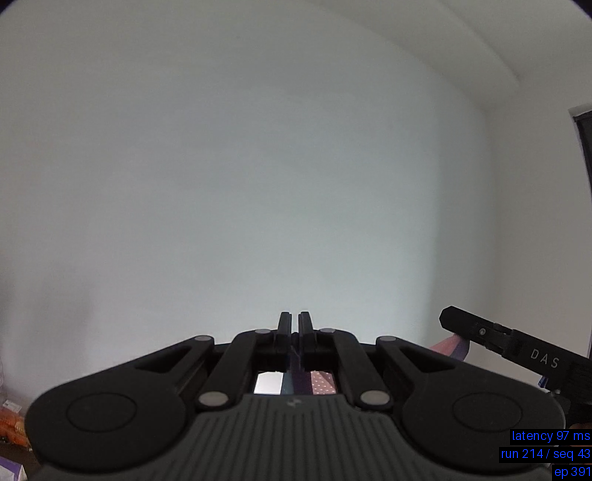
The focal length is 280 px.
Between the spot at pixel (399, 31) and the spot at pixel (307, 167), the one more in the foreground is the spot at pixel (307, 167).
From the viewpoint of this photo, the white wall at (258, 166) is 727 millimetres away.
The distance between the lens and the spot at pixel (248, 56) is 727 millimetres.
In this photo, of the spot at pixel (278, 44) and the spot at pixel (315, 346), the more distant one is the spot at pixel (278, 44).
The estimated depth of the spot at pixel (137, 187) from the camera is 614 millimetres.
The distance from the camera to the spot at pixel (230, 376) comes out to 68 millimetres.
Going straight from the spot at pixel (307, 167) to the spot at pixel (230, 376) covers 762 millimetres.
